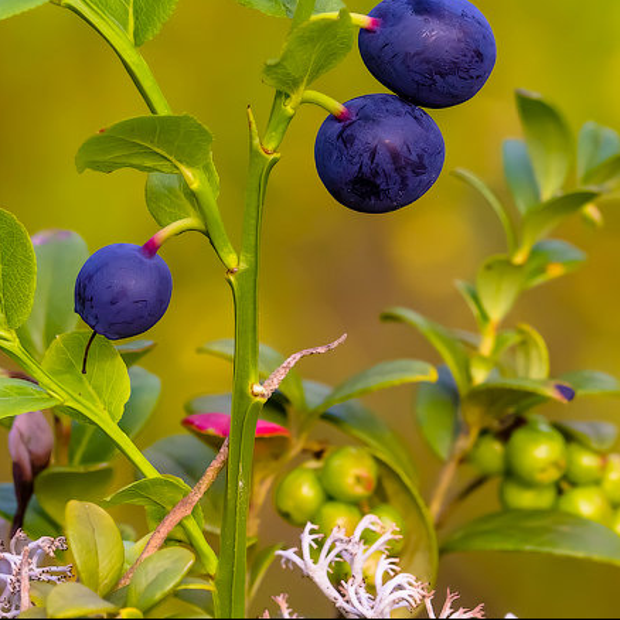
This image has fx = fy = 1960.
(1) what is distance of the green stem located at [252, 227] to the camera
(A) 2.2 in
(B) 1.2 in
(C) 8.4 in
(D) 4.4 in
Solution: D
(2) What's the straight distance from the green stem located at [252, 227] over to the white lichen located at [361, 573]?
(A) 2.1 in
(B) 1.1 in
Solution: B
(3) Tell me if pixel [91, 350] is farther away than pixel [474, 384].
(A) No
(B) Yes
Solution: A
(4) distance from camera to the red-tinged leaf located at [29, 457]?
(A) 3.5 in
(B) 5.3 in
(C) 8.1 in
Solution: B
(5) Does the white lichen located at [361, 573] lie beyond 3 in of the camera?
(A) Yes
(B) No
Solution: A
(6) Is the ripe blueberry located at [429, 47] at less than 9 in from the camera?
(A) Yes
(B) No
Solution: A
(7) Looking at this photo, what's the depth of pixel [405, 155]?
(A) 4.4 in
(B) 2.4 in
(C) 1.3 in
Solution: A
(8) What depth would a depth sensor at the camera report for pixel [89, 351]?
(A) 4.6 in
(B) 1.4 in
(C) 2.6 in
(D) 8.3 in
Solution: A
